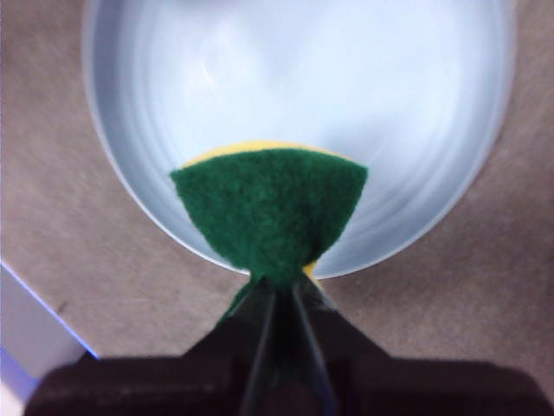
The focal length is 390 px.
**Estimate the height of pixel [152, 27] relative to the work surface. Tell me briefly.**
Pixel [152, 27] is 19 mm above the work surface.

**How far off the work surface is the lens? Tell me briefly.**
The camera is 240 mm above the work surface.

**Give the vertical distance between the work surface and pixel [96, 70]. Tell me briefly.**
Relative to the work surface, the height of pixel [96, 70] is 0 mm.

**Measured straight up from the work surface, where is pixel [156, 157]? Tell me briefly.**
Relative to the work surface, the height of pixel [156, 157] is 18 mm.

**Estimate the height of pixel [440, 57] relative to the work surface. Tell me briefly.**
Pixel [440, 57] is 20 mm above the work surface.

